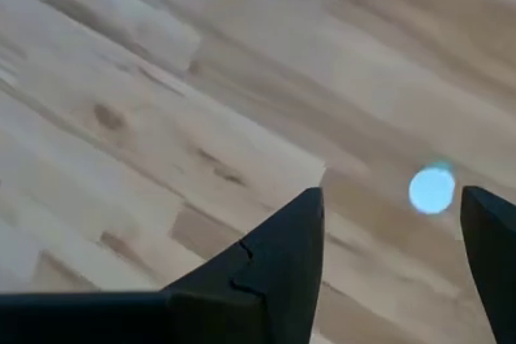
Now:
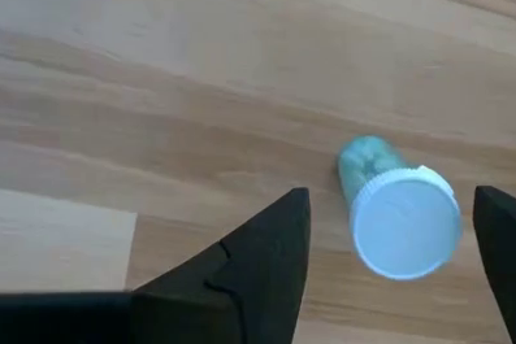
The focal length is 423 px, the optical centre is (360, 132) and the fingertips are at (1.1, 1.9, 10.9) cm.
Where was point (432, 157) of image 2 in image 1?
[468, 177]
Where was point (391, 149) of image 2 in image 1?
[451, 170]
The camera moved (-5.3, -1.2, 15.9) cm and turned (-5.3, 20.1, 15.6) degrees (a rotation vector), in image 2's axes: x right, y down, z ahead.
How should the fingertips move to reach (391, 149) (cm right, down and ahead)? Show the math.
Match in image 1: (451, 170)
Lens distortion: small
Corrected for the turn = (451, 170) rotated by (5.3, -20.1, -15.6) degrees = (304, 125)
Parallax in x = 304 - 391 = -87 px
Pixels from centre = 304 - 360 = -56 px
Depth = (focal length · move right - pixels from centre · move ahead) / parallax = (423 · (-5.3) - (-56) · 15.9) / (-87) = (-2241.9 - (-890.4)) / (-87) = -1351.5 / (-87) = 15.5 cm
Right of the camera = (x - centre x) · depth / focal length = (391 - 360) · 15.5 / 423 = 1.1 cm
Down from the camera = (y - centre y) · depth / focal length = (149 - 132) · 15.5 / 423 = 0.6 cm
Offset = (right, down, depth) - fingertips = (1.1, 0.6, 15.5) - (1.1, 1.9, 10.9) = (0.0, -1.3, 4.6) cm
Would the fingertips close on that exact spot? no
